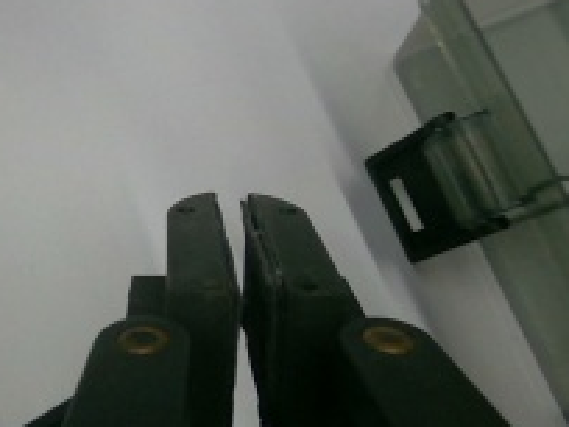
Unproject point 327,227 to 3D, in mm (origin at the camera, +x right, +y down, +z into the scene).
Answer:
(10, 3, 155)

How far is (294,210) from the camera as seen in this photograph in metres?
0.097

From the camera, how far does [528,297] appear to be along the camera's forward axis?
14.7 centimetres

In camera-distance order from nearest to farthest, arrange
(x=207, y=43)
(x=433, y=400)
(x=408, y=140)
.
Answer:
(x=433, y=400) → (x=408, y=140) → (x=207, y=43)

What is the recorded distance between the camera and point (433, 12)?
130 mm

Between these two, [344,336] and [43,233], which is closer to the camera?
[344,336]

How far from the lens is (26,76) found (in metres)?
0.155

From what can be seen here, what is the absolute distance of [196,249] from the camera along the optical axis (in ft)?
0.279

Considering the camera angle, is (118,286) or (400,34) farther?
(400,34)

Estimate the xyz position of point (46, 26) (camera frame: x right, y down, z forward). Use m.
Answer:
(-0.065, -0.052, 0.158)

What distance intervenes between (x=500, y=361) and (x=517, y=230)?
0.038 meters

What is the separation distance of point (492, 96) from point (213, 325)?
3.04 inches

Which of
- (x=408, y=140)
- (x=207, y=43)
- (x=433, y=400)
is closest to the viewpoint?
(x=433, y=400)

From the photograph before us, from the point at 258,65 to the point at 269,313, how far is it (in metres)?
0.098

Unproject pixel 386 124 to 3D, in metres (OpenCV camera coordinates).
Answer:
(0.025, -0.023, 0.163)

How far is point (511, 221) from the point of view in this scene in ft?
0.423

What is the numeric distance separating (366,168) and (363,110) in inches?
0.81

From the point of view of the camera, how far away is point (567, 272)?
0.397 feet

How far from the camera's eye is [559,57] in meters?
0.170

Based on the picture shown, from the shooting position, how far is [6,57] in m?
0.155

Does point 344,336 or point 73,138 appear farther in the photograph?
point 73,138

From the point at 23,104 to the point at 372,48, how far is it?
3.71 inches
